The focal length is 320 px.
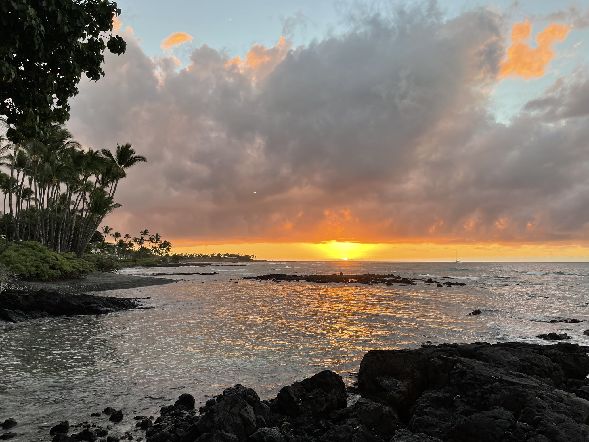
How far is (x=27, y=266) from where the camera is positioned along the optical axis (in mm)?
27625

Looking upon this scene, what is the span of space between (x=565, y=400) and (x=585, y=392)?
248cm

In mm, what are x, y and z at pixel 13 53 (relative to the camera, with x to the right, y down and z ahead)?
(-5352, -3189, 6031)

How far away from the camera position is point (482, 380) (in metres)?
6.12

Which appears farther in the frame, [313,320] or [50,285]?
[50,285]

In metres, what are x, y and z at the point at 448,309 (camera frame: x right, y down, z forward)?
(11.48, 6.60, 23.56)

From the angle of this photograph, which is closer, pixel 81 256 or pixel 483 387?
pixel 483 387

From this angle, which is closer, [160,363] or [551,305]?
[160,363]

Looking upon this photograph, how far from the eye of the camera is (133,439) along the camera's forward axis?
210 inches

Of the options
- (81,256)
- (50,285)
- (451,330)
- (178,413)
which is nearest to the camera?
(178,413)

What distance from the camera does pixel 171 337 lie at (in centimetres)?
1306

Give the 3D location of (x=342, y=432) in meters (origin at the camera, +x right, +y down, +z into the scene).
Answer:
(0.77, 3.41, 5.11)

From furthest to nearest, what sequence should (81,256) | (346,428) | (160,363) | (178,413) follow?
(81,256), (160,363), (178,413), (346,428)

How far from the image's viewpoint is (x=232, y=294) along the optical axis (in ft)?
107

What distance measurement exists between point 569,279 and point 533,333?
77.3 metres

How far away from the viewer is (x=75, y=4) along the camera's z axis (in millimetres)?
6746

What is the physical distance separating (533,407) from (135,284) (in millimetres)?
41581

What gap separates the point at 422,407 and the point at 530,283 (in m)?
67.4

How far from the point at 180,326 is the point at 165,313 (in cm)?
444

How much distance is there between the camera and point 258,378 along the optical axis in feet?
28.4

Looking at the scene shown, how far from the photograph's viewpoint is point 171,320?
1722 cm

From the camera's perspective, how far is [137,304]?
73.2 ft

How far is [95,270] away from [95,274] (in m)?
0.63
